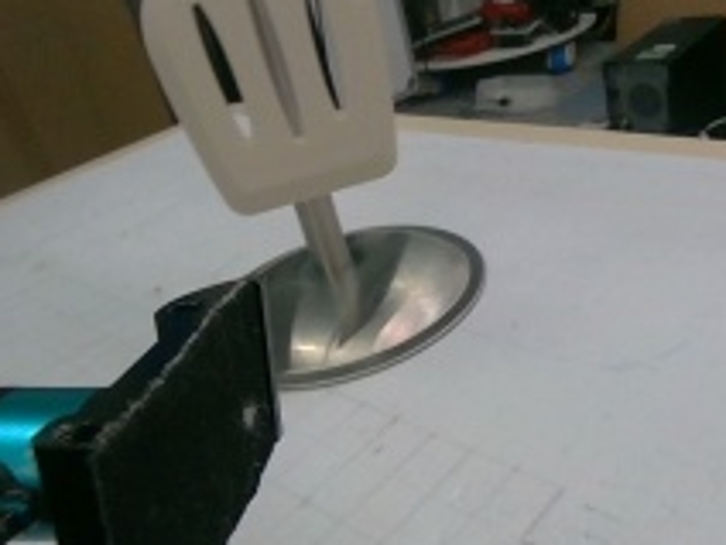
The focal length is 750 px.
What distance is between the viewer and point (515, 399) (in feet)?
0.915

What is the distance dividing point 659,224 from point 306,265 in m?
0.189

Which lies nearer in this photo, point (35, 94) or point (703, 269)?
point (703, 269)

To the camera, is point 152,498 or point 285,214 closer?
point 152,498

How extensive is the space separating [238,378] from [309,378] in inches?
9.22

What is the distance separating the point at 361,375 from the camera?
32.0 cm

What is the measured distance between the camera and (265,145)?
31.9cm

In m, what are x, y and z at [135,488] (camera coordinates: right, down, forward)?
(-0.020, 0.020, 0.072)

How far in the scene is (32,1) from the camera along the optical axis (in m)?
1.846

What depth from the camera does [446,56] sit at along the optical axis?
114.73 inches

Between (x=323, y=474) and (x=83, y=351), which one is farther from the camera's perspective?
(x=83, y=351)

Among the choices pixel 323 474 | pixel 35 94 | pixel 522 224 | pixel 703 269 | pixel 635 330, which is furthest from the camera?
pixel 35 94

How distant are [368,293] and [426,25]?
2.995m

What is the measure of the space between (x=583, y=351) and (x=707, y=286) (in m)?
0.067

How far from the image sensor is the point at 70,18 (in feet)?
6.239

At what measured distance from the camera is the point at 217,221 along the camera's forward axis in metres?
0.533

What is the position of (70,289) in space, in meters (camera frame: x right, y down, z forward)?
(-0.175, 0.011, 0.491)

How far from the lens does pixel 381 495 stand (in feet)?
0.839

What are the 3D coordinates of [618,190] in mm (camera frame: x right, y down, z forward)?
(146, -47, 410)

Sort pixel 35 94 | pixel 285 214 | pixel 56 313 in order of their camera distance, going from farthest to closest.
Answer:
pixel 35 94 → pixel 285 214 → pixel 56 313

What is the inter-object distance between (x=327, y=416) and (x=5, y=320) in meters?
0.258

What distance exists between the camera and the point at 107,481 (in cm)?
6.8

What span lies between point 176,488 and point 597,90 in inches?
108.87
